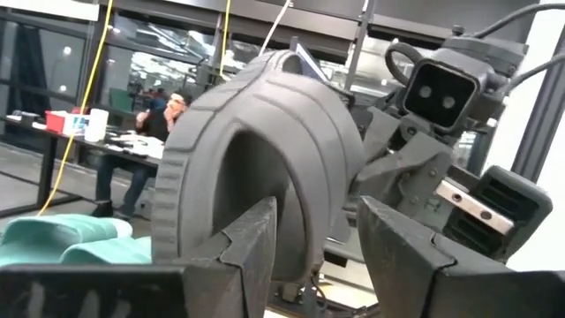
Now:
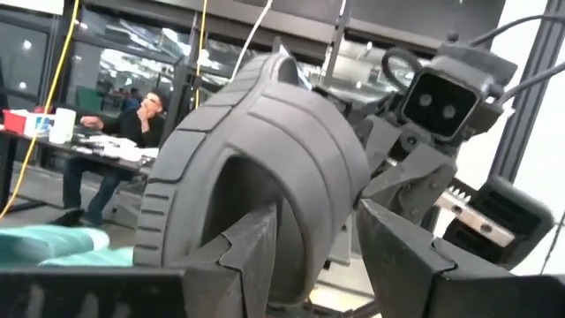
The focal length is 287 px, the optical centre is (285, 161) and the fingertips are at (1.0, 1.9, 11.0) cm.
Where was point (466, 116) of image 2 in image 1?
[464, 105]
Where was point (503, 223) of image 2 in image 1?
[503, 210]
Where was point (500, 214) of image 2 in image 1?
[499, 201]
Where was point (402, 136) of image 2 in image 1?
[401, 126]
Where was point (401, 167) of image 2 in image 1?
[399, 155]
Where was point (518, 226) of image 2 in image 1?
[517, 213]
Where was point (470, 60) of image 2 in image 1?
[473, 51]
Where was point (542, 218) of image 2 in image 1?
[540, 204]
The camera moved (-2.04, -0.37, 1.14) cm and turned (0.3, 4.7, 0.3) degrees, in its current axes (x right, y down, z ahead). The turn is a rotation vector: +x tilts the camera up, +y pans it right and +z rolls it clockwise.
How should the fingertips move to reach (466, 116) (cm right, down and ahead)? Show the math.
In image 1: (464, 105)
Lens distortion: small
With the camera's turn undone = (464, 105) rotated by (-0.3, -4.7, -0.3) degrees = (432, 108)
Disparity in x = 432 - 466 = -34 px
Pixels from centre = 432 - 285 = 147 px
Depth = (focal length · move right - pixels from centre · move ahead) / disparity = (287 · (-2.04) - 147 · 1.14) / (-34) = (-585.48 - 167.58) / (-34) = -753.06 / (-34) = 22.1 cm
Right of the camera ≈ 14.2 cm
Down from the camera ≈ -3.6 cm
From the fingertips = (right, down, depth) - fingertips = (14.2, -3.6, 22.1) - (1.0, 1.9, 11.0) = (13.2, -5.5, 11.1) cm
Between the fingers? no
